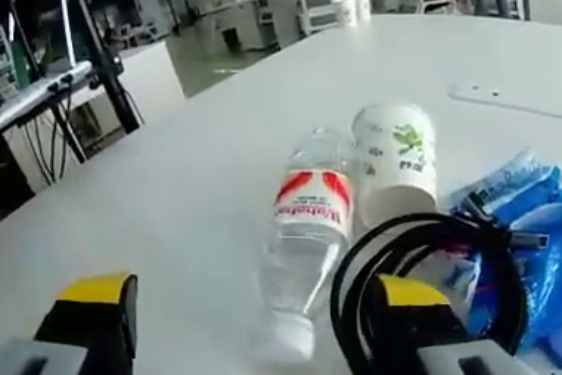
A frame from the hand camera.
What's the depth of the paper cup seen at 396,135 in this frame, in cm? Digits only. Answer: 19.6
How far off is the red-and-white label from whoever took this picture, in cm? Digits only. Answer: 17.8
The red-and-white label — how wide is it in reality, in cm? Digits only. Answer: 4.5
